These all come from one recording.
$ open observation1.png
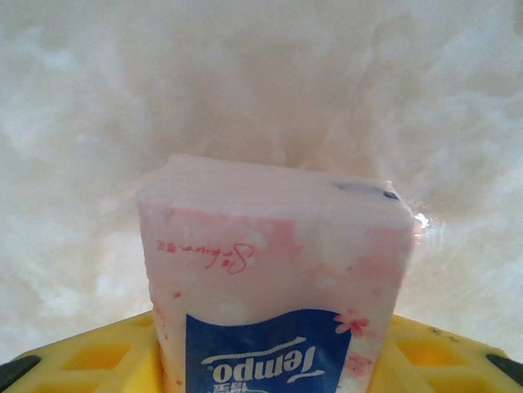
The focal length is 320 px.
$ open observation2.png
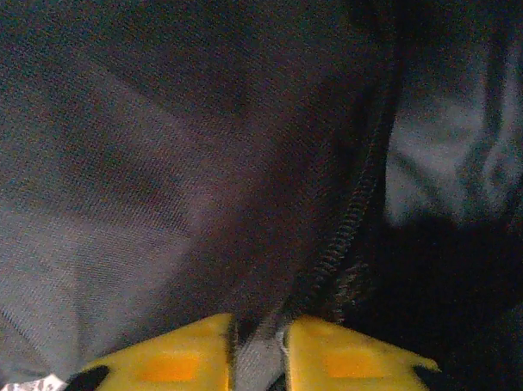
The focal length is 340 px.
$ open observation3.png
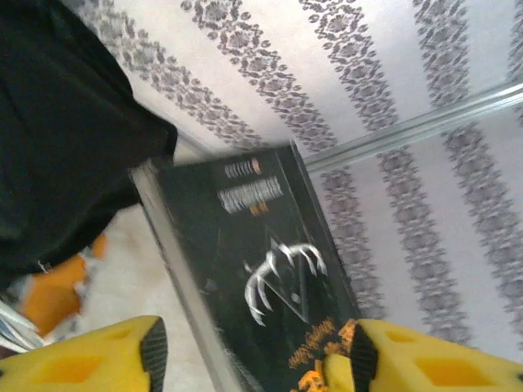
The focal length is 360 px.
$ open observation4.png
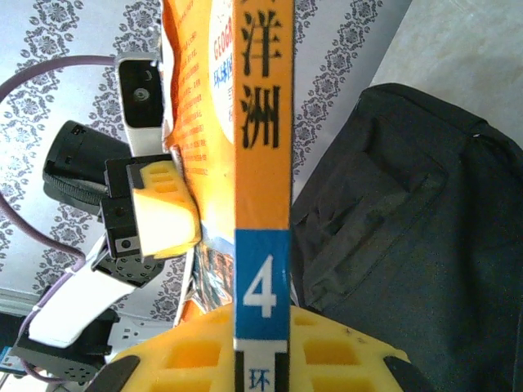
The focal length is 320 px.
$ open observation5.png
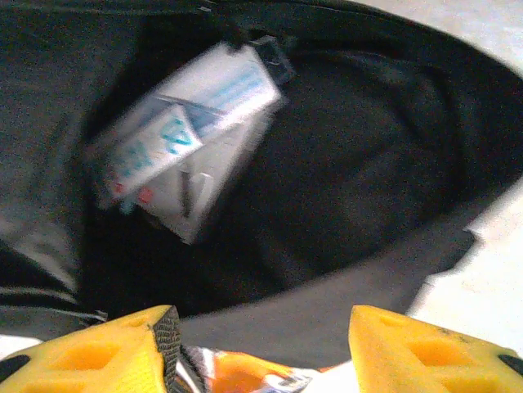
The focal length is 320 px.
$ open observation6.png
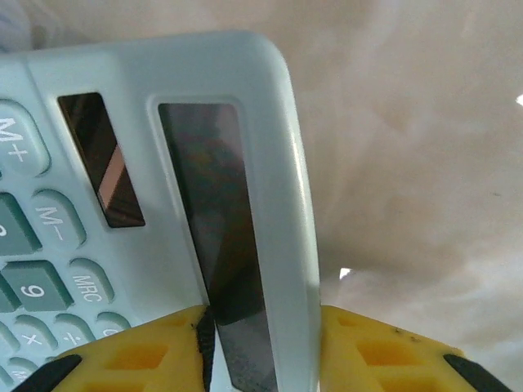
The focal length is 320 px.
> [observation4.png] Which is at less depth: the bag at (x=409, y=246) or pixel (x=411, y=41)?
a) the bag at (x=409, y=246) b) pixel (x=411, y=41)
a) the bag at (x=409, y=246)
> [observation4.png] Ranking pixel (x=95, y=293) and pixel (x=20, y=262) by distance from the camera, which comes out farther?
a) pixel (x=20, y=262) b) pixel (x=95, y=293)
a) pixel (x=20, y=262)
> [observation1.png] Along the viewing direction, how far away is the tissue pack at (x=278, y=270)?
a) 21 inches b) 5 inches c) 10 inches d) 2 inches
d) 2 inches
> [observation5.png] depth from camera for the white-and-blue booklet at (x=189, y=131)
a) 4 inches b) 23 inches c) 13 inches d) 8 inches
c) 13 inches
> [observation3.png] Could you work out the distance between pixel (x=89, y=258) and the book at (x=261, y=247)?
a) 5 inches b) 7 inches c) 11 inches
c) 11 inches
